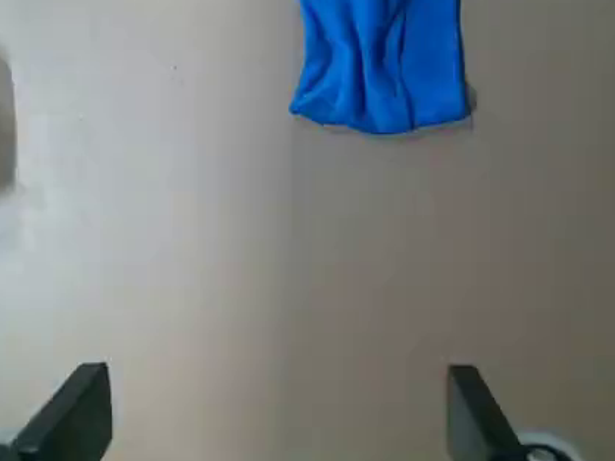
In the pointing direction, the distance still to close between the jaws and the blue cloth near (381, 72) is 0.38m.
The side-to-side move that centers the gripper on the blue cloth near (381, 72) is 0.07m right.
